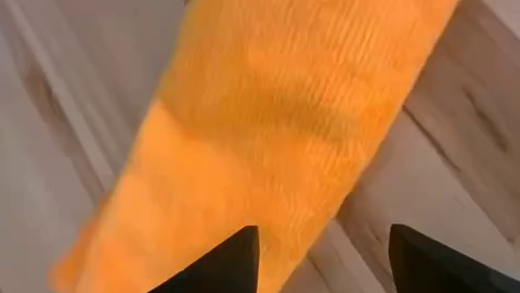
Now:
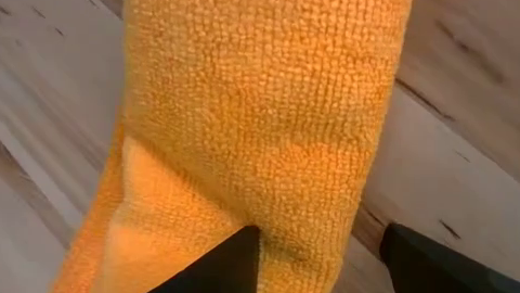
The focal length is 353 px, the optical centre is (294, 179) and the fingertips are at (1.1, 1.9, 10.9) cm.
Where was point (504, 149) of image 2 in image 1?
[499, 206]
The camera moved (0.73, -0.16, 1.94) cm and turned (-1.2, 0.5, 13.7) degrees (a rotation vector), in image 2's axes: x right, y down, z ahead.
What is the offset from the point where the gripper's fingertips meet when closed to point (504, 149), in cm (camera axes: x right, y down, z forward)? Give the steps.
In image 1: (499, 206)
Lens distortion: small
Corrected for the turn = (499, 206) rotated by (1.2, -0.5, -13.7) degrees = (495, 150)
Disparity in x = 495 − 504 = -9 px, too small to triangulate
Depth by eye ≈ 9.0 cm
Right of the camera = (x − centre x) × depth / focal length = (504 − 294) × 9.0 / 353 = 5.4 cm
Down from the camera = (y − centre y) × depth / focal length = (149 − 179) × 9.0 / 353 = -0.8 cm
Offset = (right, down, depth) − fingertips = (5.4, -0.8, 9.0) − (1.1, 1.9, 10.9) = (4.3, -2.7, -1.9) cm
Between the fingers? no
